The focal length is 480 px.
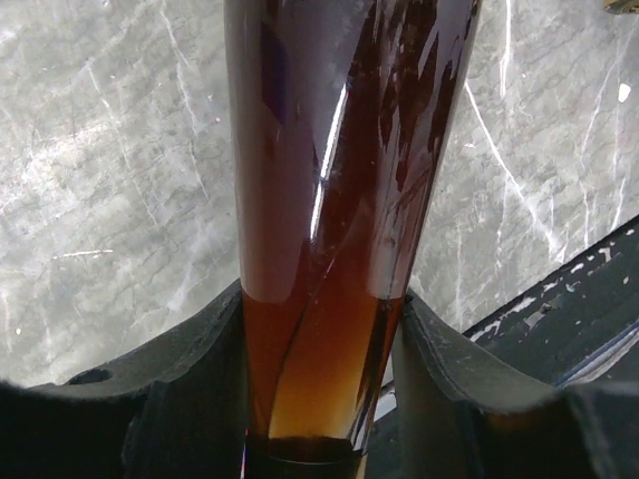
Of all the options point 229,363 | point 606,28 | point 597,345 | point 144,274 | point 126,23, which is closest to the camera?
point 229,363

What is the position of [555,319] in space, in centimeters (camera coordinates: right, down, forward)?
(13.7, 4.6, 27.0)

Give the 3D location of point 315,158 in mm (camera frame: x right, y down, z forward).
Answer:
(-1, -18, 106)

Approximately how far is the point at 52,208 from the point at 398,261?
0.14 m

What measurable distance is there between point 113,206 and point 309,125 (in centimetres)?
11.8

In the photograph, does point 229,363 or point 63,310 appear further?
point 63,310

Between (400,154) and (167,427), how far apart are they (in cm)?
7.3

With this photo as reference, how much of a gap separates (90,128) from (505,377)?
0.17 metres

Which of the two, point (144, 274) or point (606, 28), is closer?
point (144, 274)

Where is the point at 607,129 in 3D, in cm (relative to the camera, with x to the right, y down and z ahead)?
(16.0, -6.1, 25.6)

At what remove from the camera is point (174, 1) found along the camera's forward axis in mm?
184

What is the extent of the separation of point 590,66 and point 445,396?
0.24 metres

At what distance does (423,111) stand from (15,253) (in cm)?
16.1

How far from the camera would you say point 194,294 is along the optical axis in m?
0.21

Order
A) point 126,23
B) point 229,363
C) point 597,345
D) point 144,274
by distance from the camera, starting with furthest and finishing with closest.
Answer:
point 597,345
point 144,274
point 126,23
point 229,363

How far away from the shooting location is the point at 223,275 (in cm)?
21.0

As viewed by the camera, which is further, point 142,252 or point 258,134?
point 142,252

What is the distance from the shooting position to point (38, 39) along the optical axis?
6.86 inches

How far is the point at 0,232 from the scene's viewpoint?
18.3 cm

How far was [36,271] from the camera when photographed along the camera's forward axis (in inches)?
7.45

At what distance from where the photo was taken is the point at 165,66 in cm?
18.8

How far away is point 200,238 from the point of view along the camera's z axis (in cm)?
20.4

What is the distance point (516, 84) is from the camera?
233mm
